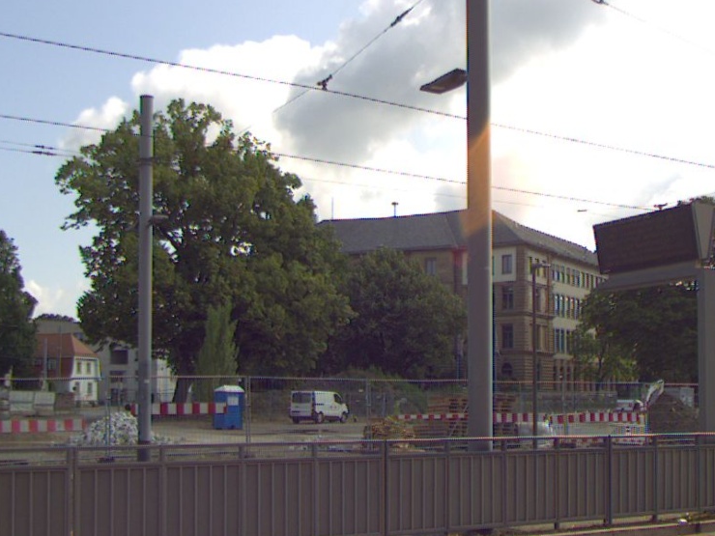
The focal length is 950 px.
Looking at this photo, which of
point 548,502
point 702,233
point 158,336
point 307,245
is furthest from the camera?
point 307,245

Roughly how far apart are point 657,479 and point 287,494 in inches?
183

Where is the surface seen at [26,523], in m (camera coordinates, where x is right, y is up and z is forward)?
(-2.50, -1.85, 7.01)

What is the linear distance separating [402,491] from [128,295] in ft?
184

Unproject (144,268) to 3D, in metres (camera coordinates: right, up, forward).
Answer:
(-13.17, -0.01, 58.93)

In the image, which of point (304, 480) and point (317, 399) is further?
point (317, 399)

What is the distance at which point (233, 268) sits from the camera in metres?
62.4

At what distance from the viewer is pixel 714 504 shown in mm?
11082

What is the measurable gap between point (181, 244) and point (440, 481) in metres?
52.0

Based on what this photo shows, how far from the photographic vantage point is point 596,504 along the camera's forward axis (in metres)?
10.0

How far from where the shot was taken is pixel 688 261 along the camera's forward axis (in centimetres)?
1304

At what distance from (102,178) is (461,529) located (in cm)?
5456

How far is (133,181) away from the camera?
63.0 metres

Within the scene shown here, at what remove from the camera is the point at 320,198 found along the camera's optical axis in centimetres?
7647

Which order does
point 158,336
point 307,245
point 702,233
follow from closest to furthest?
point 702,233 → point 158,336 → point 307,245

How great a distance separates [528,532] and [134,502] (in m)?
4.03

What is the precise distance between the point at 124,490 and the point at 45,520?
0.63 meters

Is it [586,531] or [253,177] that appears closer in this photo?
[586,531]

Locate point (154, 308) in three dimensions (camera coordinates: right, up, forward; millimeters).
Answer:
(-13164, -2505, 61331)

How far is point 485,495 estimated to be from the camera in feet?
30.3

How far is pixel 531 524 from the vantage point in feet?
31.3

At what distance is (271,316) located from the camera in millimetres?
62557
